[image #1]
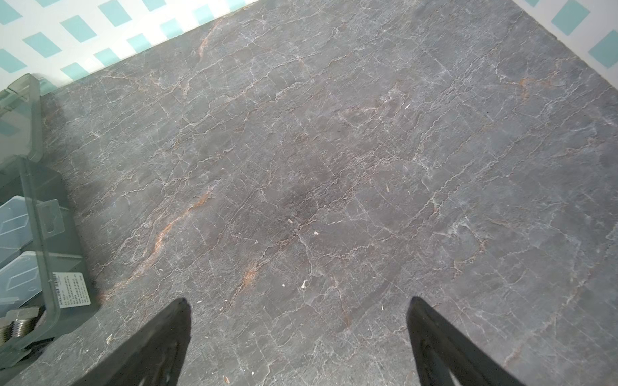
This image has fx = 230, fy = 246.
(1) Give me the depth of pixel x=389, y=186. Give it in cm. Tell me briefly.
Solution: Estimated at 24.0 centimeters.
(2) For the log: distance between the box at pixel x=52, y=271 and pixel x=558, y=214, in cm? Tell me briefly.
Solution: Somewhere around 47.1 centimeters.
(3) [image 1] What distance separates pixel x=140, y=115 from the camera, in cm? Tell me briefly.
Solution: That's 30.4 centimeters.
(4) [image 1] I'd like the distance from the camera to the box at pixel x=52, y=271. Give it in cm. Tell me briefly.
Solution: About 20.1 centimeters from the camera.
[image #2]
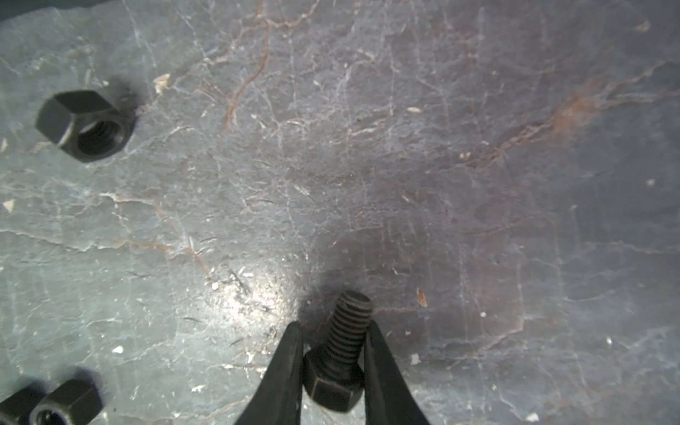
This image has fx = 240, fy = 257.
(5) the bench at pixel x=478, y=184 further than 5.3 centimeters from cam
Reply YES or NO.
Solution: YES
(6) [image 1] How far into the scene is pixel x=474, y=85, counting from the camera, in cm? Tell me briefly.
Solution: 26.7 centimeters, roughly.
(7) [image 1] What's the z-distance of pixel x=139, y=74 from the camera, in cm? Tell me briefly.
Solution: Roughly 32.9 centimeters from the viewpoint.
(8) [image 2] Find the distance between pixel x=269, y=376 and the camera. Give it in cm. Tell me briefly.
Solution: 6.7 centimeters, roughly.
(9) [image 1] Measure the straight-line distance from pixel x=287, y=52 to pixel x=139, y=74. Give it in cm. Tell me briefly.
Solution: It comes to 23.1 centimeters.
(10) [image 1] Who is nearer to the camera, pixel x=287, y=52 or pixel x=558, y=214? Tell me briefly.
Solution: Closer: pixel x=558, y=214
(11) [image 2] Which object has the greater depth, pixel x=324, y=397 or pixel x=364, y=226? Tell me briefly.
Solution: Pixel x=364, y=226, by depth.
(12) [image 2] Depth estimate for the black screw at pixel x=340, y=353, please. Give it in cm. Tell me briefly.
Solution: It's about 8.1 centimeters away.
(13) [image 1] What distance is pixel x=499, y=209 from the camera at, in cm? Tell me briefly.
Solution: About 22.4 centimeters from the camera.
